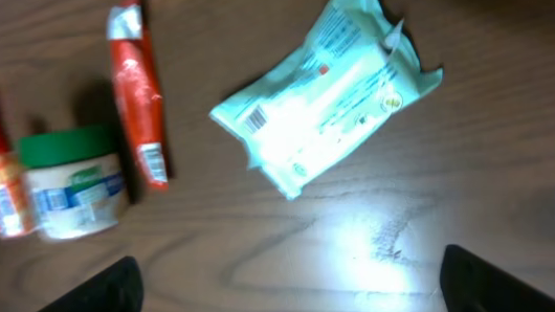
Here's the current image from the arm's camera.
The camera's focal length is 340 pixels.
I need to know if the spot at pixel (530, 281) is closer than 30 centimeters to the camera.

yes

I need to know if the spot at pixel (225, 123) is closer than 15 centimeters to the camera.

no

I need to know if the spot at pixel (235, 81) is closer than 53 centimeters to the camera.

yes

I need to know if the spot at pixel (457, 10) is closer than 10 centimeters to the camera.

no

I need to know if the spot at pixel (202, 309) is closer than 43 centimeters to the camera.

yes

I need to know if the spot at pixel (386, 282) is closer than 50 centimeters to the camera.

yes

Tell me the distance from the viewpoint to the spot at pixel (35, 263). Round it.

The image puts the spot at pixel (35, 263) at a depth of 39 centimeters.

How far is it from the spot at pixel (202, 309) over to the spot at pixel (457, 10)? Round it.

Going straight from the spot at pixel (202, 309) to the spot at pixel (457, 10) covers 31 centimeters.

